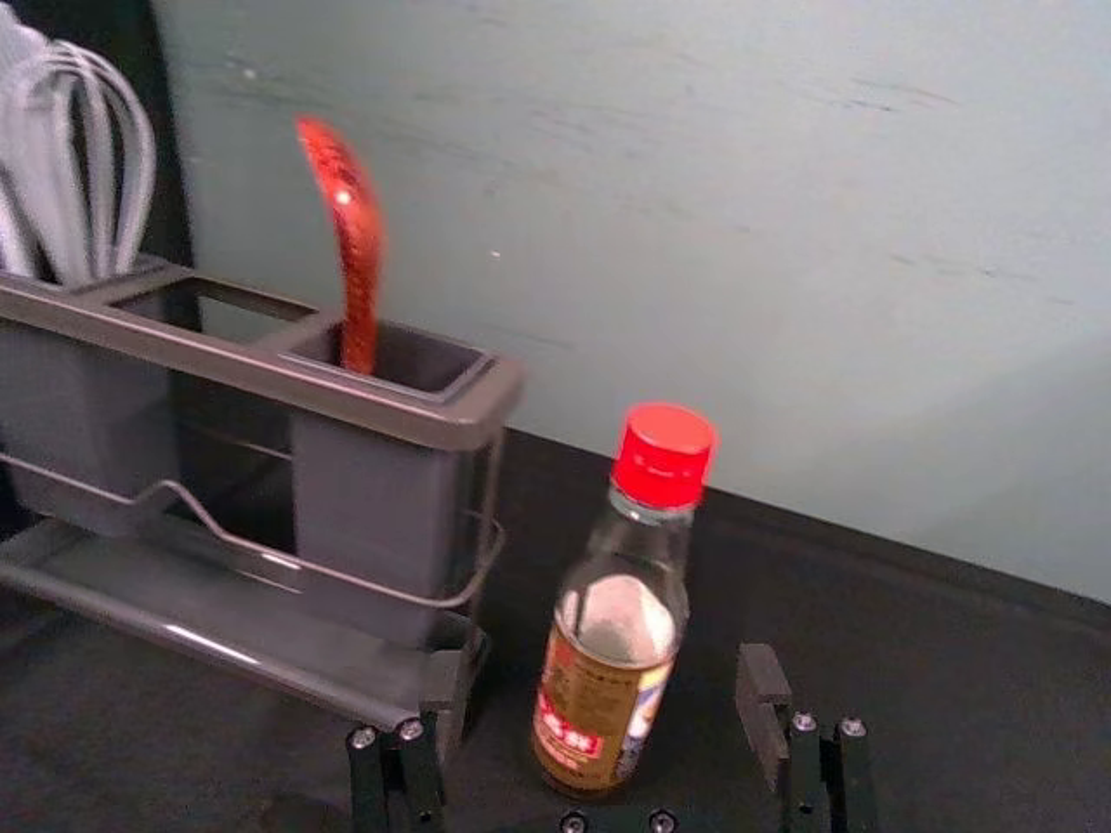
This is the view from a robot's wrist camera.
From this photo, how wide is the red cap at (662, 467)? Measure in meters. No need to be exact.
Probably around 0.03 meters.

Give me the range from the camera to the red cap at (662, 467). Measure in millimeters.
About 207 millimeters from the camera.

